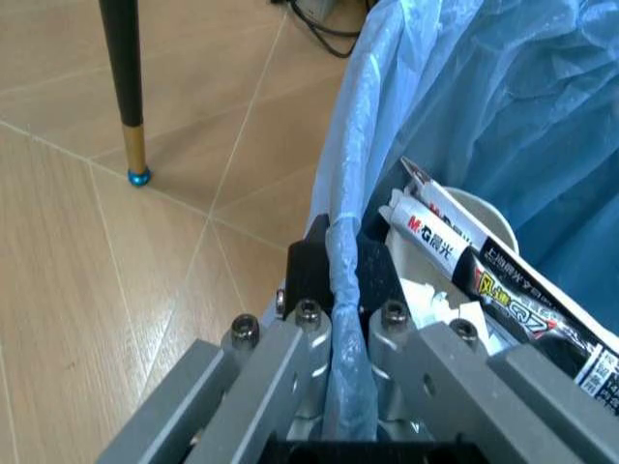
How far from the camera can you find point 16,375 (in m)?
0.380

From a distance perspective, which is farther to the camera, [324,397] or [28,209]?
[28,209]

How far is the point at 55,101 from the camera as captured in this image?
1.683 feet

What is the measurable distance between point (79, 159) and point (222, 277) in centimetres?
26.9

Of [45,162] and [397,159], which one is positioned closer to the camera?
[397,159]

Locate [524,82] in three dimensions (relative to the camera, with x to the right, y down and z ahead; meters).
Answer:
(0.125, -0.065, 0.179)

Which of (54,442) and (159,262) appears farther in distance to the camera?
(159,262)

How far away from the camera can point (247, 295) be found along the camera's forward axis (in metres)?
0.475

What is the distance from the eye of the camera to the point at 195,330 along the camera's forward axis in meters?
0.443

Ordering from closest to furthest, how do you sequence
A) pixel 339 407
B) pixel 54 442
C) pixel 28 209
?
pixel 339 407 < pixel 54 442 < pixel 28 209

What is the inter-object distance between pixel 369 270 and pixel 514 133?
14.6cm

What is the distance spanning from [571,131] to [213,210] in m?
0.448

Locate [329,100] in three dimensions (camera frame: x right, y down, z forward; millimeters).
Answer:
(45, -205, 642)

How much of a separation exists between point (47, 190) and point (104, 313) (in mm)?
174

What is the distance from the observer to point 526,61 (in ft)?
0.562

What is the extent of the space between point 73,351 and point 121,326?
5.7cm

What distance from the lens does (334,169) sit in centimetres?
11.9

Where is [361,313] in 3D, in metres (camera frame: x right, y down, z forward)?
(0.018, 0.019, 0.102)

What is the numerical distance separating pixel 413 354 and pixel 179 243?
18.01 inches

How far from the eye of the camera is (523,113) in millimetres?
189

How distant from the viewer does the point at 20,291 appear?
16.22 inches

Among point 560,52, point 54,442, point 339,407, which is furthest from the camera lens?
point 54,442

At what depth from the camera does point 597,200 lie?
0.192 m
